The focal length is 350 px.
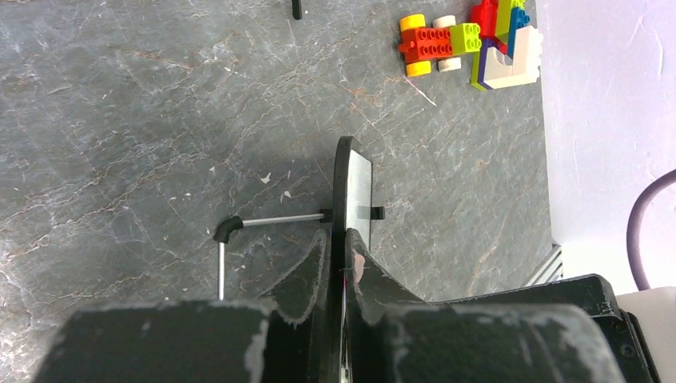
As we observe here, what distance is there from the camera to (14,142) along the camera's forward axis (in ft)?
0.643

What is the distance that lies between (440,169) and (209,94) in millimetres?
304

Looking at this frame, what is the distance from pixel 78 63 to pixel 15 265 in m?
0.124

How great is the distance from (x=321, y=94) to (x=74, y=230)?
21.8cm

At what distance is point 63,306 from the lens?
213mm

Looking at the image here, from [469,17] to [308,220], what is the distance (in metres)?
0.371

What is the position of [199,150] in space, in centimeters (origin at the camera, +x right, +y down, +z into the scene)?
(-10.4, -3.0, 25.9)

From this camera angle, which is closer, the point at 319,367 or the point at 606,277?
the point at 319,367

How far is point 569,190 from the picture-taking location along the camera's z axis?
2.278ft

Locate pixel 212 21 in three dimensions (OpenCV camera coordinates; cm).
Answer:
(-9.4, -12.8, 25.9)

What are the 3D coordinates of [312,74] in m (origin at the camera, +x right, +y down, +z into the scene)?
(-0.023, -0.107, 0.319)

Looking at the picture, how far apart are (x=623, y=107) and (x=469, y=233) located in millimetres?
379

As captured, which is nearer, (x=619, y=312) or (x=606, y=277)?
(x=619, y=312)

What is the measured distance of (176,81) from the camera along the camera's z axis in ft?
0.808

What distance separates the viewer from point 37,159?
0.202 meters

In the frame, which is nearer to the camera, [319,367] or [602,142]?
[319,367]

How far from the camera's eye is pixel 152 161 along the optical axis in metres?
0.239

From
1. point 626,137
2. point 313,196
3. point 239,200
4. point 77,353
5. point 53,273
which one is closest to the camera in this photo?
point 77,353

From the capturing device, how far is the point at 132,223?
0.234 meters

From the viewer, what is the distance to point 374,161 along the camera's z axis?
0.374 m

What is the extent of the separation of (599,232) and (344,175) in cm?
75.4

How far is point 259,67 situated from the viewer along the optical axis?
0.934ft

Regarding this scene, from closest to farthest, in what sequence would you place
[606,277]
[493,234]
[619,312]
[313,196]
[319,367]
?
[319,367] < [619,312] < [313,196] < [493,234] < [606,277]
